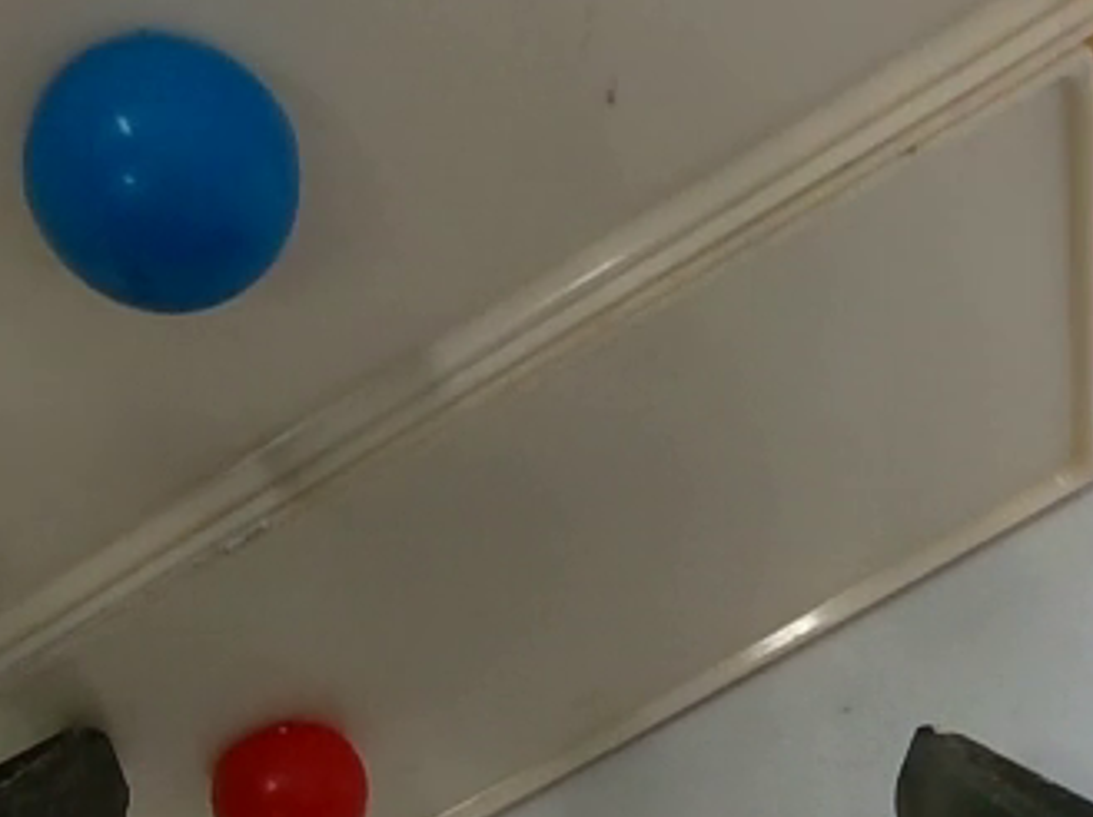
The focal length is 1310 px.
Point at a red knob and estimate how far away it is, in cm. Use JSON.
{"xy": [287, 795], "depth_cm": 15.2}
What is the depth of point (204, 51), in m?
0.090
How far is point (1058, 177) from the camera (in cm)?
13.2
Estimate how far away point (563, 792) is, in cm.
18.8
